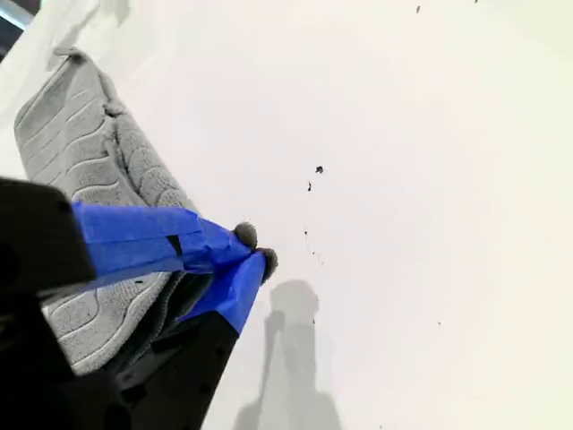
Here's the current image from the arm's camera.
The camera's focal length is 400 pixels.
From the viewpoint of this photo, the spot at pixel [266, 58] is 214 millimetres away.
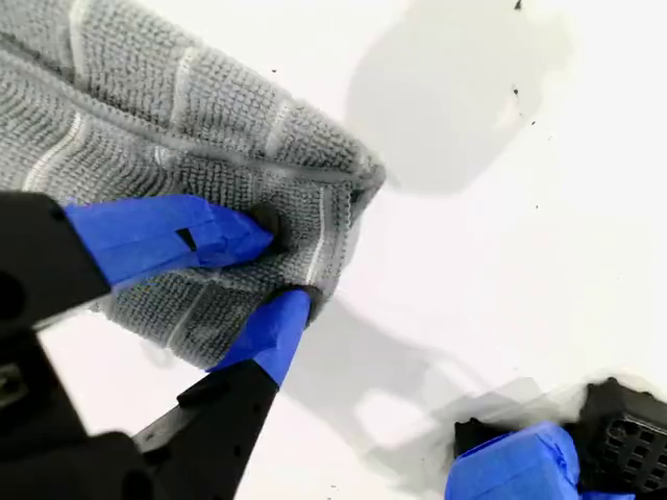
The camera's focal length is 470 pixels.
From the viewpoint of this photo, the spot at pixel [386, 378] is 174 millimetres away.
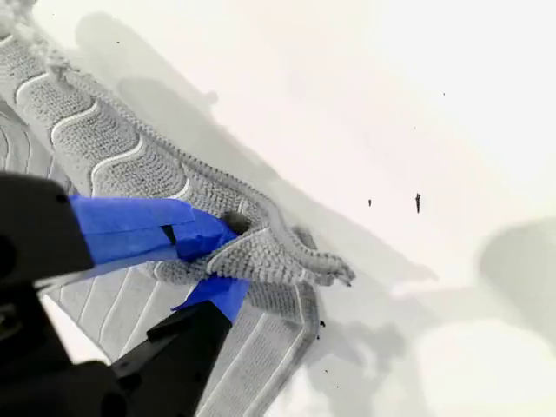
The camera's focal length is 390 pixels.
From the viewpoint of this photo, the spot at pixel [337, 397] is 214 millimetres away.
